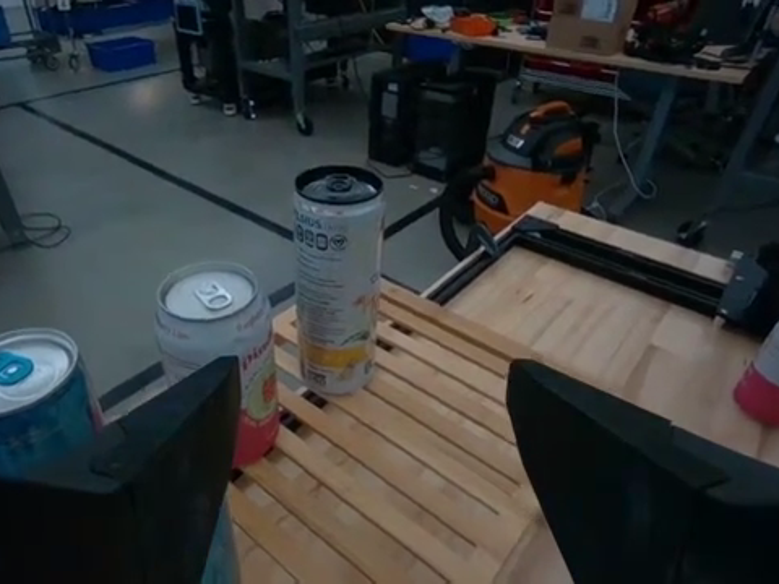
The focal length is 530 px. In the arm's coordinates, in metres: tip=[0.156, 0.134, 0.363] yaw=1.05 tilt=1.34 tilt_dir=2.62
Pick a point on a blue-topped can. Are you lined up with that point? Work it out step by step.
Blue-topped can: pixel (17, 390)
Going straight down, the gripper lands: below the picture
Gap right in the picture ≈ -0.139 m
Gap up in the picture ≈ 0.072 m
Picture right, in the arm's axes = (cos(yaw), sin(yaw)) = (cos(1.05), sin(1.05)) = (0.498, 0.867)
Picture up, in the arm's axes = (-sin(yaw), cos(yaw)) = (-0.867, 0.498)
Move = gap right × picture right + gap up × picture up = -0.139 × (0.498, 0.867) + 0.072 × (-0.867, 0.498) = (-0.132, -0.085) m
Goal = tip + move = (0.156, 0.134) + (-0.132, -0.085) = (0.024, 0.049) m
Length of the move = √((-0.132)² + (-0.085)²) = 0.157 m
Lined up (within 0.02 m)? 0.157 ≥ 0.02, so no
